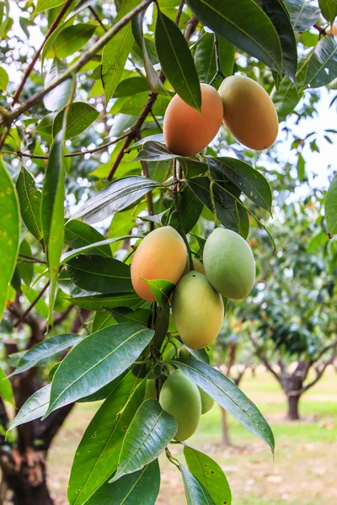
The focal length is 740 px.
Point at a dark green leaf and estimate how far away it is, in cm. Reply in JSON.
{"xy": [97, 362], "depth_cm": 57.8}
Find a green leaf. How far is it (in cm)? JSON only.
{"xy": [53, 212], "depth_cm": 47.4}
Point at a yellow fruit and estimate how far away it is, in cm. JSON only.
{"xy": [197, 310], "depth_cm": 60.3}
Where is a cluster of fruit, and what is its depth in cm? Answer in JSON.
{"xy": [193, 302], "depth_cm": 60.6}
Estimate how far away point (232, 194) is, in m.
0.698
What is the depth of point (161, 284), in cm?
60.7
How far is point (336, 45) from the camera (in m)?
0.766
